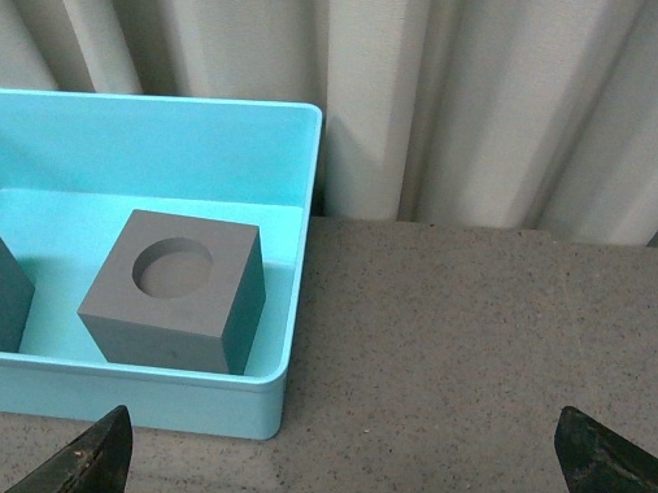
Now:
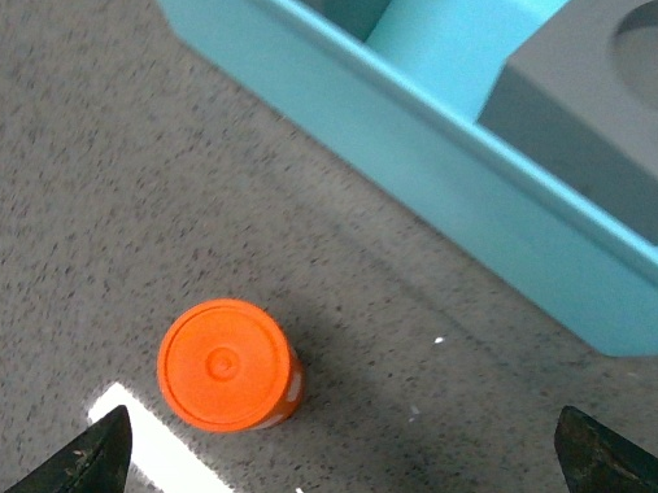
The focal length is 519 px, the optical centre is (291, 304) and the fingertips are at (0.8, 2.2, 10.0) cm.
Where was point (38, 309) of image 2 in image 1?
out of view
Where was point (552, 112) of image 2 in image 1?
[120, 326]
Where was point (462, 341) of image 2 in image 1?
[174, 488]
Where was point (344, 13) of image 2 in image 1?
out of view
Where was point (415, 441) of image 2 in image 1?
out of view
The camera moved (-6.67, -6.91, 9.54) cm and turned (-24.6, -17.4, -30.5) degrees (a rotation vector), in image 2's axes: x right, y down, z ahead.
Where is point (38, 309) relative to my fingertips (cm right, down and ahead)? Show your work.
In image 1: out of view, so can't triangulate
Estimated depth ≈ 26.8 cm
Right of the camera = (x − centre x) × depth ÷ focal length = (38 − 291) × 26.8 ÷ 519 = -13.1 cm
Down from the camera = (y − centre y) × depth ÷ focal length = (309 − 304) × 26.8 ÷ 519 = 0.3 cm
Offset = (right, down, depth) − fingertips = (-13.1, 0.3, 26.8) − (0.8, 2.2, 10.0) = (-13.9, -1.9, 16.8) cm
Between the fingers? no
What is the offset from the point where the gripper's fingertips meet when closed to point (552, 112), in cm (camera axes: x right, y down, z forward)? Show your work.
In image 1: (120, 326)
Lens distortion: small
Corrected for the turn = (120, 326) rotated by (24.6, 17.4, 30.5) degrees = (344, 51)
Shift in x = 344 − 552 = -208 px
Pixels from centre = 344 − 291 = 53 px
Depth = (focal length × move right − pixels from centre × move ahead) ÷ shift = (519 × (-6.67) − 53 × 9.54) ÷ (-208) = (-3461.73 − 505.62) ÷ (-208) = -3967.35 ÷ (-208) = 19.1 cm
Right of the camera ≈ 9.7 cm
Down from the camera ≈ -7.2 cm
Offset = (right, down, depth) − fingertips = (9.7, -7.2, 19.1) − (0.8, 2.2, 10.0) = (8.9, -9.4, 9.1) cm
Between the fingers? no
